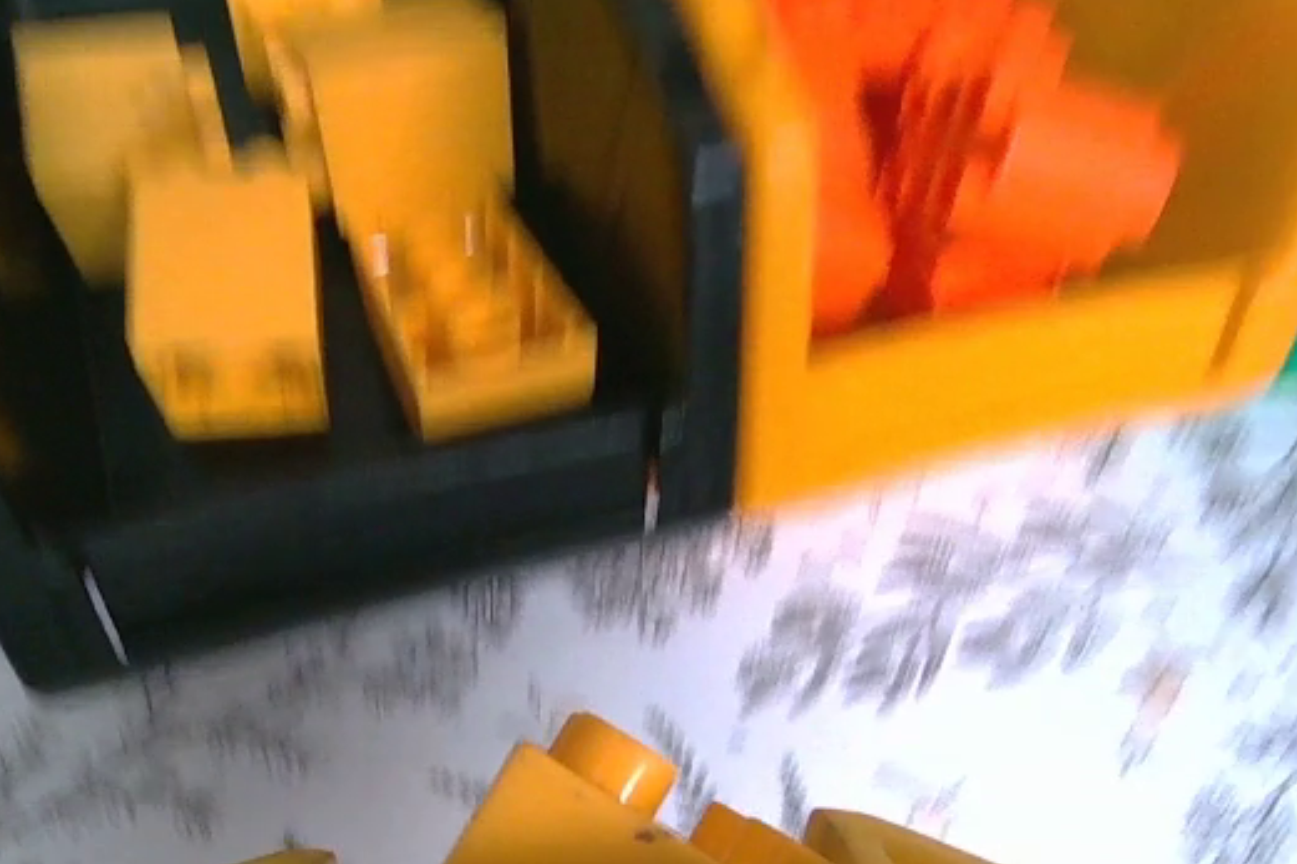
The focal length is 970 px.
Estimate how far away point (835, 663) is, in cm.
19.8
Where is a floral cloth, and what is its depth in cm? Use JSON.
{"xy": [1039, 656], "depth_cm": 20.4}
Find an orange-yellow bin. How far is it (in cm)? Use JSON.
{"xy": [1201, 16], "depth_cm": 18.3}
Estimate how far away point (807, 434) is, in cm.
16.6
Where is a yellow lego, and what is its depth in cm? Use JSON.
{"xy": [227, 349], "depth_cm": 16.7}
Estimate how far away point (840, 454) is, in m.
0.171
